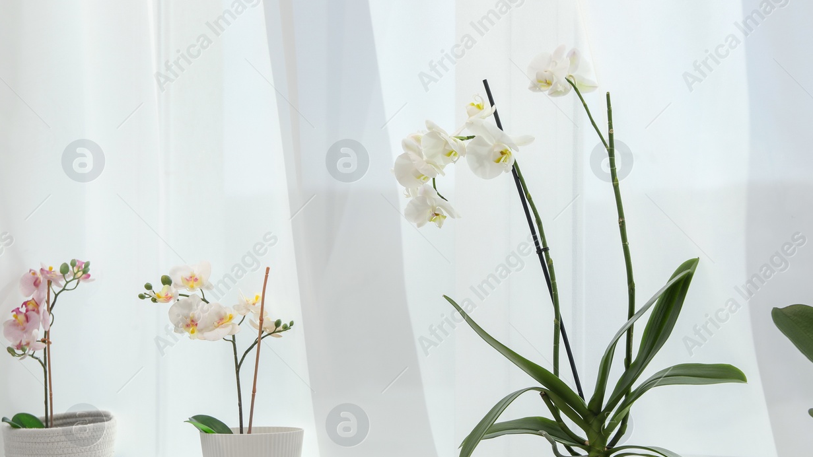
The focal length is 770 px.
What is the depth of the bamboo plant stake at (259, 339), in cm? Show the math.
Edges: (267, 266), (248, 433)
Physical size ≈ 26.1 cm
Size in pixels = √((267 - 248)² + (433 - 266)²) = 168 px
Distance = focal length × physical size / size in pixels = 770 × 26.1 / 168 = 119.6 cm
